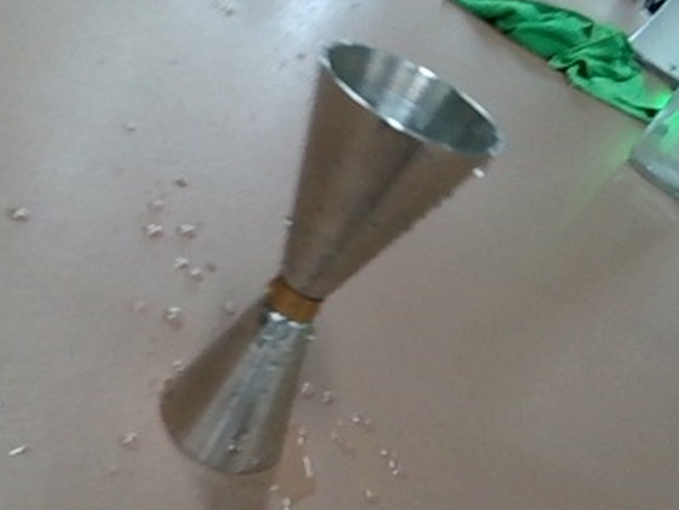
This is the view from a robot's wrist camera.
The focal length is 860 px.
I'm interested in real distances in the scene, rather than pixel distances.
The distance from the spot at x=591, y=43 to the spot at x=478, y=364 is 68.4 cm.
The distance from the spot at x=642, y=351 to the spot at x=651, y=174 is 32.3 cm.
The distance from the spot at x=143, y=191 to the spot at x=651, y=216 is 43.4 cm.
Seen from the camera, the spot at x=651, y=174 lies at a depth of 74.0 cm.
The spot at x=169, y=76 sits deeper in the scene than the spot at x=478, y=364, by 9.0 cm.
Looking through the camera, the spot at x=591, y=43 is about 96.0 cm away.
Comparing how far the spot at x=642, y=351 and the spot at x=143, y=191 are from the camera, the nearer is the spot at x=143, y=191.
